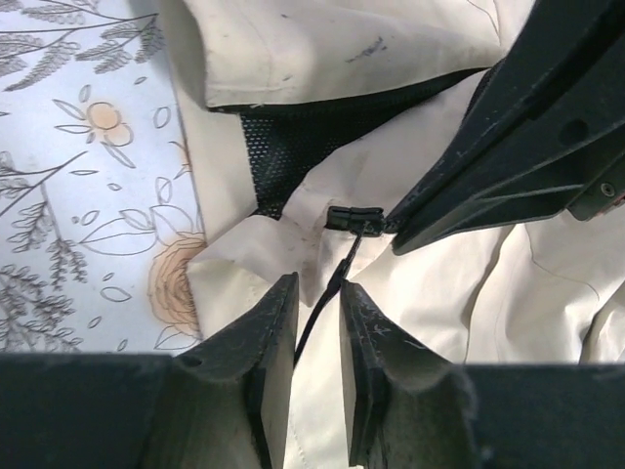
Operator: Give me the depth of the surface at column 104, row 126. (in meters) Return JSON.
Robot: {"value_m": 0.154}
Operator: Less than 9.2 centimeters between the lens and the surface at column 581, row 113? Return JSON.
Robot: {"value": false}
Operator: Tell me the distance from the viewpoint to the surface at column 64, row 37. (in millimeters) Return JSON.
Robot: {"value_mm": 149}
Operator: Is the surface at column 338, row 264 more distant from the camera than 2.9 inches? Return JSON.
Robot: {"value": true}
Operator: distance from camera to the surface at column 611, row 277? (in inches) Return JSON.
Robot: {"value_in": 11.7}
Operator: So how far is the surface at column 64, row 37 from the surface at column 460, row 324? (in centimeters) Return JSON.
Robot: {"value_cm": 24.9}
